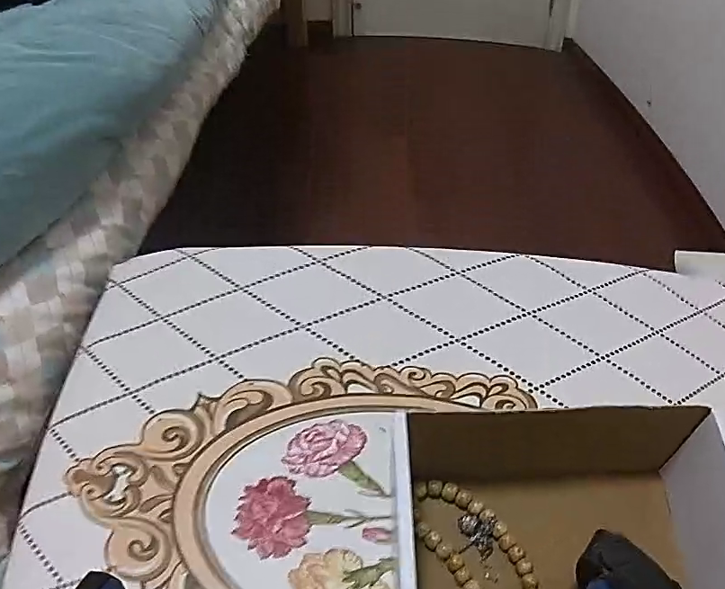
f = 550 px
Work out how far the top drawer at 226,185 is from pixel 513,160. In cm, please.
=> not in frame
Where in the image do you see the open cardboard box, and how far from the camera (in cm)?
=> 718,524, 23.2 cm
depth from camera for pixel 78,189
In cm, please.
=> 47.2
